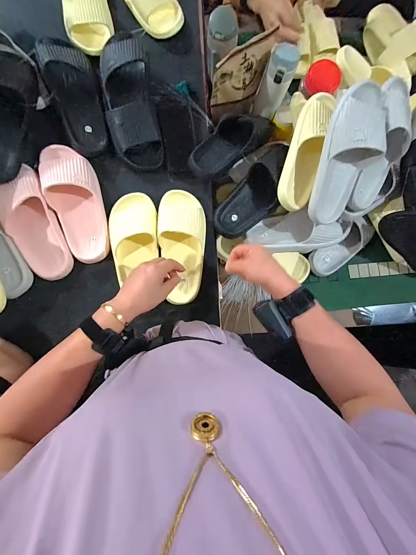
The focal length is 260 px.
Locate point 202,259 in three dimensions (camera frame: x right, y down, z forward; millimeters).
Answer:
(-13, -39, 561)

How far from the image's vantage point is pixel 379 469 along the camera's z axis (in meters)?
0.196

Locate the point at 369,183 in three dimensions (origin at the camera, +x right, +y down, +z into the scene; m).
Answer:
(0.371, -0.216, 0.587)

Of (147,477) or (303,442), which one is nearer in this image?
(147,477)

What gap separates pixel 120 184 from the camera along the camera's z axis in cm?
58.0

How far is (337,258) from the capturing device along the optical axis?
0.710m

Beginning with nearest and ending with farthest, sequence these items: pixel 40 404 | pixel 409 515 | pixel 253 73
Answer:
pixel 409 515, pixel 40 404, pixel 253 73

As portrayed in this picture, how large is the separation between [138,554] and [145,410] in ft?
0.295

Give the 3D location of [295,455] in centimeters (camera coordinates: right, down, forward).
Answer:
(6.4, 13.1, 18.9)

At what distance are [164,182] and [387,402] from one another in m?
0.570

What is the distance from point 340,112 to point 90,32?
1.965ft

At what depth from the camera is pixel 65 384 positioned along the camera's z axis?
0.328 meters

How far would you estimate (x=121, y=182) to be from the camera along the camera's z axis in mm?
580

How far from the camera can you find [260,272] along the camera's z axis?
0.418m

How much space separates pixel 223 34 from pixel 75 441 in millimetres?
740

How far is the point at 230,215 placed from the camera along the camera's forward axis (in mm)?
594

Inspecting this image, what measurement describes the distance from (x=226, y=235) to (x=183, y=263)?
0.122 meters

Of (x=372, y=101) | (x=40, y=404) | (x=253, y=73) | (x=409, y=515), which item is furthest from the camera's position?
(x=253, y=73)

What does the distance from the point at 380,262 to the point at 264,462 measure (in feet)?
2.454

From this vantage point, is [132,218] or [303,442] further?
[132,218]

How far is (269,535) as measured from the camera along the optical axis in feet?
0.481

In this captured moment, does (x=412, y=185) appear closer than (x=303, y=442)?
No

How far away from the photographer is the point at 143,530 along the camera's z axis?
15.0 centimetres
